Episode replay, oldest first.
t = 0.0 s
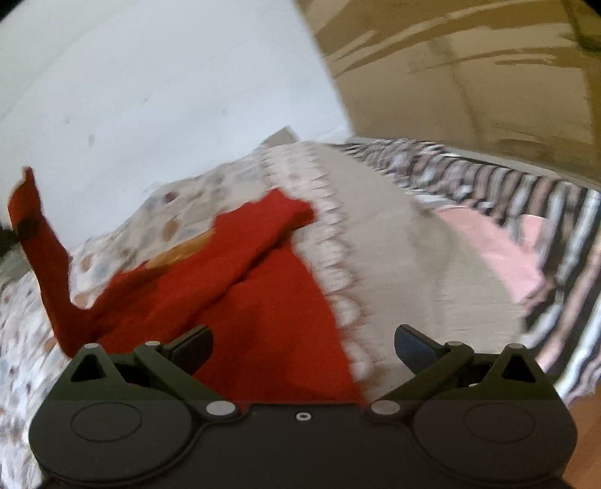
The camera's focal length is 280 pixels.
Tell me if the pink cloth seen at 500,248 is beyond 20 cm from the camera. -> yes
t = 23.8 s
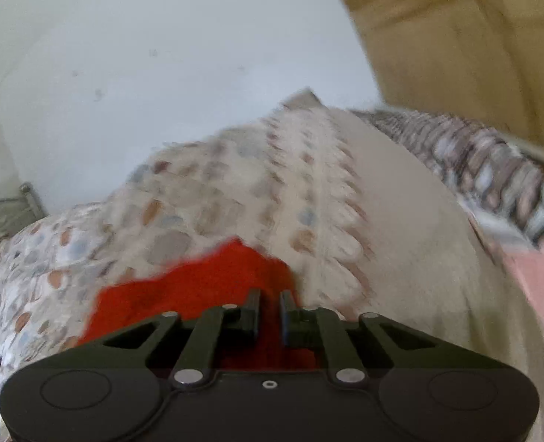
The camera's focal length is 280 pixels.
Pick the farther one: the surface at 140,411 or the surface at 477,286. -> the surface at 477,286
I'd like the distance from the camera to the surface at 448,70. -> 60.5 cm
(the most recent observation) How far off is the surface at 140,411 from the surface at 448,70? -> 92.4 cm
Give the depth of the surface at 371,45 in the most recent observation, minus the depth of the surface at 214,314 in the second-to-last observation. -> 75.1 cm
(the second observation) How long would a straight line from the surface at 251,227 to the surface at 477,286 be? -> 27.7 cm
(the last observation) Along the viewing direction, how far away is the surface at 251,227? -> 36.6 cm
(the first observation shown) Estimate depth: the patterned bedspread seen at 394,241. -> 29.4 cm
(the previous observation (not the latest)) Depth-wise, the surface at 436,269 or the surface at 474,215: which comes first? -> the surface at 436,269
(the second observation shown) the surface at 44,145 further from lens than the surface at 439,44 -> yes
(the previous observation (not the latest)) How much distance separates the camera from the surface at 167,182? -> 141.2 cm
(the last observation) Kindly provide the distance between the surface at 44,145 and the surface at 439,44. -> 214.4 cm
